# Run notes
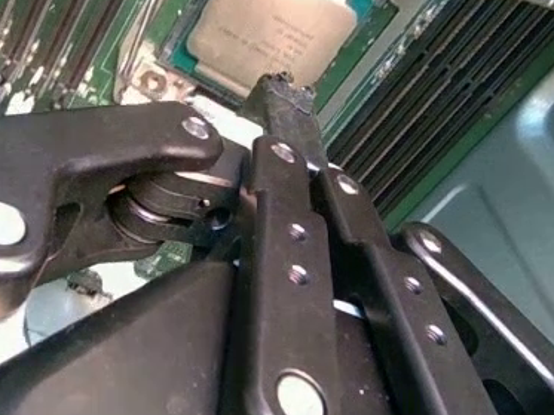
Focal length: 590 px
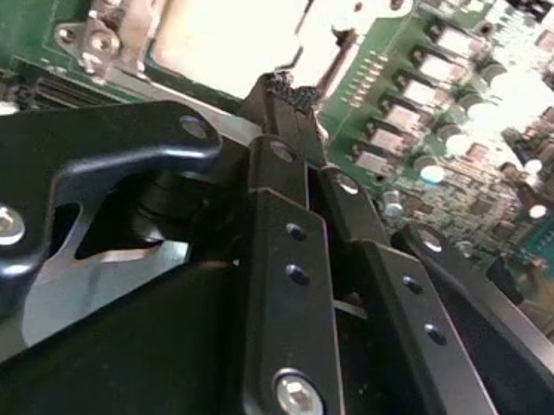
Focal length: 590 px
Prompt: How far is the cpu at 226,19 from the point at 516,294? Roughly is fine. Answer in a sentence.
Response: A straight line from the cpu at 226,19 to the point at 516,294 would be 6 inches long.

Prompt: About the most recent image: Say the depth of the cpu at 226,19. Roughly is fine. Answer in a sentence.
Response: The cpu at 226,19 lies at roughly 7 inches from the camera.

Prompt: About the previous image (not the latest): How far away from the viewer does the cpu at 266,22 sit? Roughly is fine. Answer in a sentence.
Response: The cpu at 266,22 is at a depth of 7 inches.

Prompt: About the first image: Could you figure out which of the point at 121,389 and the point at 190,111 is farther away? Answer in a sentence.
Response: Between the point at 121,389 and the point at 190,111, the object deeper in the scene is the point at 190,111.

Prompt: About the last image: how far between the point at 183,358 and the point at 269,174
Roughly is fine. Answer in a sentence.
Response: The 3D distance between the point at 183,358 and the point at 269,174 comes to 2 inches.

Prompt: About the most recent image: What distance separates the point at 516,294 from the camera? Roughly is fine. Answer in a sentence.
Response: The range from the camera to the point at 516,294 is 10 inches.

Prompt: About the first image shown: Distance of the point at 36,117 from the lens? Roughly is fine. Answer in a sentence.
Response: Along the camera's viewing axis, the point at 36,117 is 3 inches out.

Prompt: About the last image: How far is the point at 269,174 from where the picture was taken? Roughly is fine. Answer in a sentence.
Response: From where the picture was taken, the point at 269,174 is about 4 inches away.

